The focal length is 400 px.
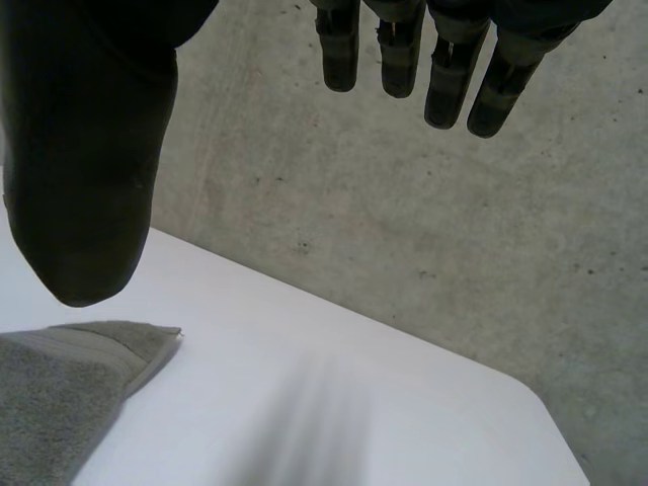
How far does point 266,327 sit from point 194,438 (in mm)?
223

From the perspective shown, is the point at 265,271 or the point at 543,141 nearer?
the point at 543,141

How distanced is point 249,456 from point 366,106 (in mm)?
501

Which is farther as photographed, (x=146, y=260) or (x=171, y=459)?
(x=146, y=260)

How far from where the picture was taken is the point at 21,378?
316 millimetres

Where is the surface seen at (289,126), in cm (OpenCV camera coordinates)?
(-5.1, -18.5, 64.9)

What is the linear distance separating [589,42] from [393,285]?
17.69 inches

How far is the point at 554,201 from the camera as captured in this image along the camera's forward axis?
0.600 metres

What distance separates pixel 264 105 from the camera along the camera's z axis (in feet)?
2.130

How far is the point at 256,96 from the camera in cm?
64.9

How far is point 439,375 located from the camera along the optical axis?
1.898ft

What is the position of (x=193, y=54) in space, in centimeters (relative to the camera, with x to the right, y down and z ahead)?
(-20.9, -30.6, 65.3)

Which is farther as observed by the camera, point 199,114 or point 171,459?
point 199,114

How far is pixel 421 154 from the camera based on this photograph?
0.621 metres

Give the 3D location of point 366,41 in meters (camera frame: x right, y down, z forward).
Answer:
(0.069, -0.301, 0.600)

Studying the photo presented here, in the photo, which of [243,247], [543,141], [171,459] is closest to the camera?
[171,459]

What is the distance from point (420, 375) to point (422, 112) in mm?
387

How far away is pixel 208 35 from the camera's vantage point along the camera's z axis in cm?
64.2

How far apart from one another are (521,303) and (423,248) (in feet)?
0.592

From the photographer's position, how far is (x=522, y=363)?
662 mm

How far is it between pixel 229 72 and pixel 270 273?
1.130 ft

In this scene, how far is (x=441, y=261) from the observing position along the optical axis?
0.651m

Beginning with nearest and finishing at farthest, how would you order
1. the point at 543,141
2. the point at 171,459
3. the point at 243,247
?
the point at 171,459
the point at 543,141
the point at 243,247
